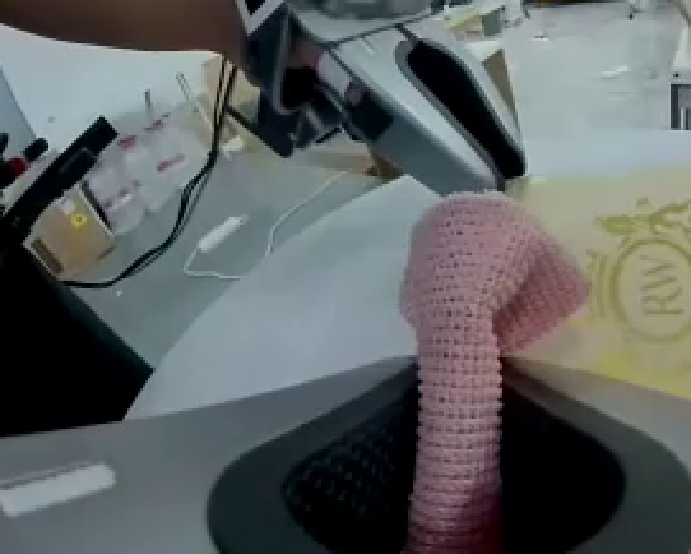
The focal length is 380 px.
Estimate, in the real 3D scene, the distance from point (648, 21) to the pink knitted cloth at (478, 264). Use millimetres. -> 4558 millimetres
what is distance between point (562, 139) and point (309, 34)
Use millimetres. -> 245 millimetres
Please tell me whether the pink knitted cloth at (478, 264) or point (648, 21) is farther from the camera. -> point (648, 21)
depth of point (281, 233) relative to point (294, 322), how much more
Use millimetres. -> 1745 millimetres
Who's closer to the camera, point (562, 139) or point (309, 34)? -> point (309, 34)
